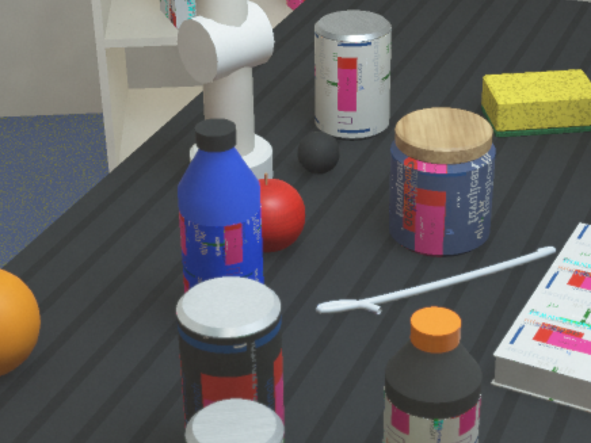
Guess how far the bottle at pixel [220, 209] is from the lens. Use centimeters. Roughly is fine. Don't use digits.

ninety-four centimetres

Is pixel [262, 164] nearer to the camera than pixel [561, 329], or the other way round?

pixel [561, 329]

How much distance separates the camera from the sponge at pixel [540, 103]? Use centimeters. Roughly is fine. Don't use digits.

one hundred twenty-six centimetres

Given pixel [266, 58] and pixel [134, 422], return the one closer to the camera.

pixel [134, 422]

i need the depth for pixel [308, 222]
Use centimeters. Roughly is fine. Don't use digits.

one hundred fourteen centimetres

